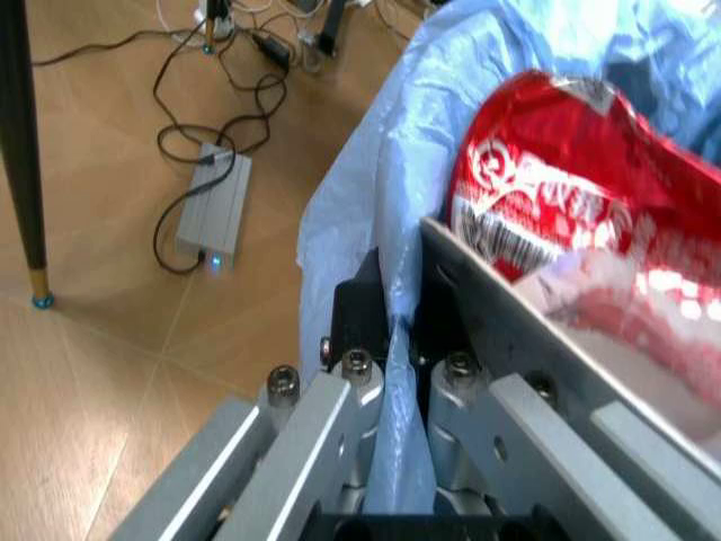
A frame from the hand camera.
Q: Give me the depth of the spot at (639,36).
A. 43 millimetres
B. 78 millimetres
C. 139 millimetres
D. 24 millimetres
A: C
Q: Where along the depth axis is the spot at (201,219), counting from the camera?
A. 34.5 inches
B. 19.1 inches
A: A
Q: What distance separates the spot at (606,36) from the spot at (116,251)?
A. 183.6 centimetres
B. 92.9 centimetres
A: B
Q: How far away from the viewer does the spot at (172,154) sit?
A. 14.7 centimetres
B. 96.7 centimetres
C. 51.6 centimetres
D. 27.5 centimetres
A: B
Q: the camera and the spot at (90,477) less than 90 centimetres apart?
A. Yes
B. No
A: A
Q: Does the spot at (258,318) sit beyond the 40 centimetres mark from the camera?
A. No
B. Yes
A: B
